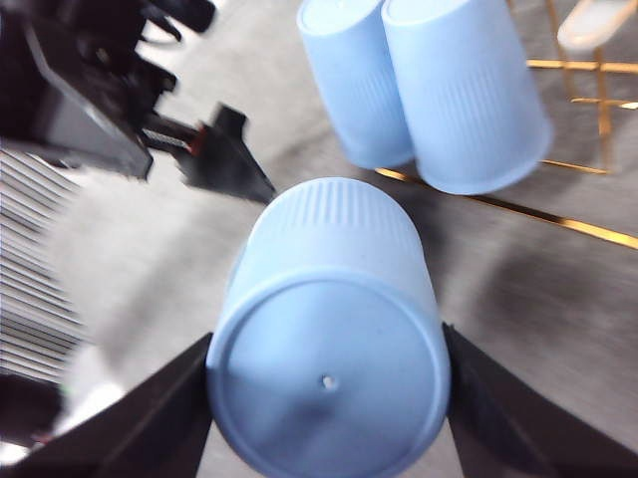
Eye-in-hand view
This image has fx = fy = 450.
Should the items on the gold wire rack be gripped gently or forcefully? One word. Gently
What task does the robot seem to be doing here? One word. Organizing
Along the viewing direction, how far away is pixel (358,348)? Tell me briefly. Approximately 95 millimeters.
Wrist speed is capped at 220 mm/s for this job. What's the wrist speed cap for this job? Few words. 220 mm/s
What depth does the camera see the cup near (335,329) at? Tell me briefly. About 94 millimeters from the camera.
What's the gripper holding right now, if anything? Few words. a light blue cup
